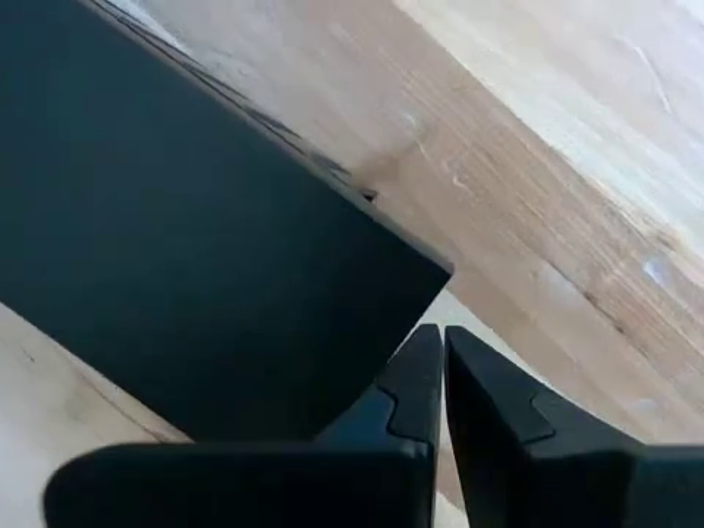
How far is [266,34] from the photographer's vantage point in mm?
120

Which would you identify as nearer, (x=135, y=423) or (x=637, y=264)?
(x=637, y=264)

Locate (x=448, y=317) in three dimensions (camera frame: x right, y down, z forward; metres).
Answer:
(0.025, 0.014, 0.122)

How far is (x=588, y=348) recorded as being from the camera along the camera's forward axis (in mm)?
116

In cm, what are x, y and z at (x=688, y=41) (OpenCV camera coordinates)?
(7.9, -5.2, 10.3)

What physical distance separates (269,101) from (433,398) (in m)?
0.09

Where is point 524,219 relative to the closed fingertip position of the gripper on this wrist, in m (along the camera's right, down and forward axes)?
(0.022, -0.030, 0.008)

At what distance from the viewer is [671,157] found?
0.351 ft

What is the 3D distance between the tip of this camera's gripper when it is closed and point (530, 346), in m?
0.03

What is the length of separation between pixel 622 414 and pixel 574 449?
80 millimetres

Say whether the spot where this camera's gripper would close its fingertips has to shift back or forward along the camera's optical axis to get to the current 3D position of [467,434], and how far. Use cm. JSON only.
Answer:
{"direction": "back", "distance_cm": 2.8}

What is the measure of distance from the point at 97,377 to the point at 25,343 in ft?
0.08

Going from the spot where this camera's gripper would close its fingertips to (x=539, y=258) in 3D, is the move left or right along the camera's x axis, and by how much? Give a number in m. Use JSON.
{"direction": "right", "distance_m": 0.026}

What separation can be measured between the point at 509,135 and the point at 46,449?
15.9cm

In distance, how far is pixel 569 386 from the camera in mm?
118

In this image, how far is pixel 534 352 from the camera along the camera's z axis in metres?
0.12

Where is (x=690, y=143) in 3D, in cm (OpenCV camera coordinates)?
(8.1, -2.9, 10.6)

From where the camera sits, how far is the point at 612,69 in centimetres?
10.7

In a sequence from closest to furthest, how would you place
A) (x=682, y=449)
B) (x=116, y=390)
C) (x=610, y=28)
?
(x=682, y=449) < (x=610, y=28) < (x=116, y=390)

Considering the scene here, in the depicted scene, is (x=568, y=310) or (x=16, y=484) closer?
(x=568, y=310)

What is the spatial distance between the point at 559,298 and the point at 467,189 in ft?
0.12

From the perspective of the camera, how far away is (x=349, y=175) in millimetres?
122

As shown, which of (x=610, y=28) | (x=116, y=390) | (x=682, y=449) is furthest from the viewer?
(x=116, y=390)

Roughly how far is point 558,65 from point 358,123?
0.05 meters

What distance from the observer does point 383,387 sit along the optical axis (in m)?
0.07

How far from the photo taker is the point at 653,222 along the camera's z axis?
0.11 m

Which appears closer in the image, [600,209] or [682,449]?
[682,449]
